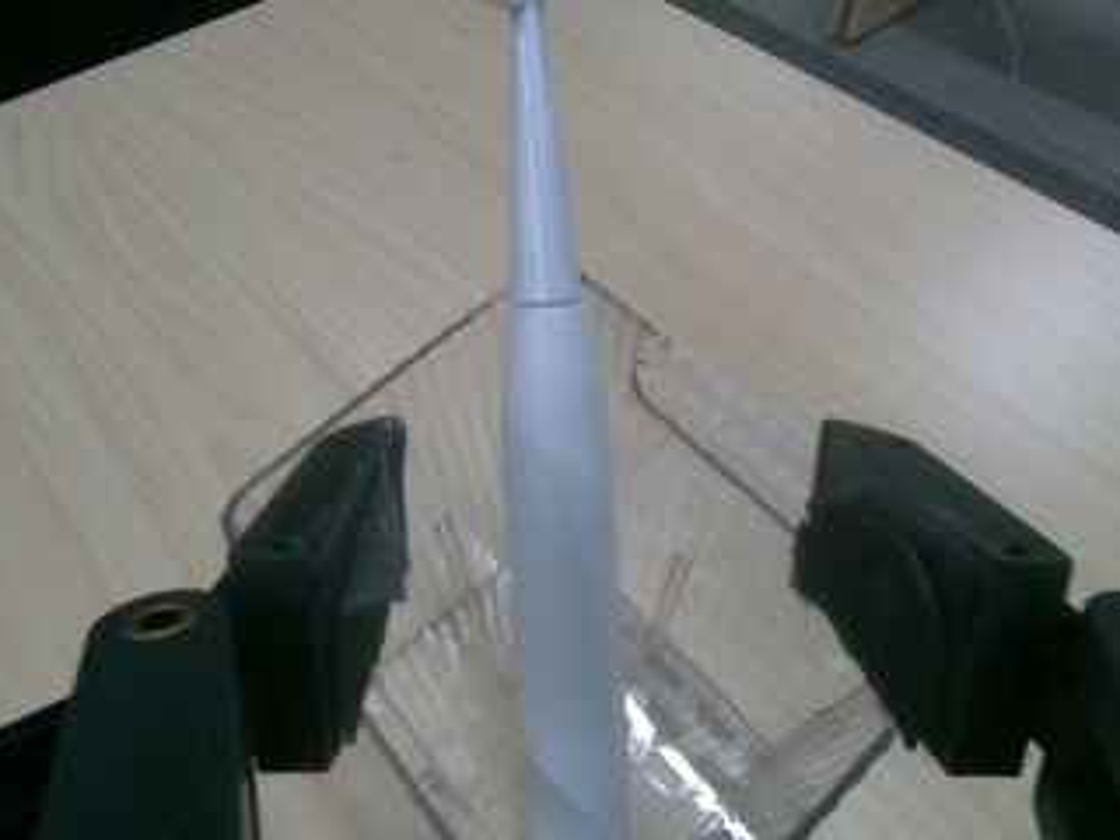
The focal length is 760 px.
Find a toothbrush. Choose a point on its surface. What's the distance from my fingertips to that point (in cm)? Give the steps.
Where the fingertips would meet: at (597, 463), depth ≈ 11.2 cm
Toothbrush: at (558, 439), depth ≈ 15.6 cm
Forward = object depth − fingertip depth = 15.6 − 11.2 = 4.4 cm
Right of the fingertips ≈ -0.5 cm
Down from the fingertips ≈ -0.2 cm
Straight-line distance = √(forward² + right² + down²) = √(4.4² + (-0.5)² + (-0.2)²) = 4.4 cm
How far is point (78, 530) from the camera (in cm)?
26.4
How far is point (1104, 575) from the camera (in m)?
0.248
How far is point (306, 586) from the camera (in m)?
0.068
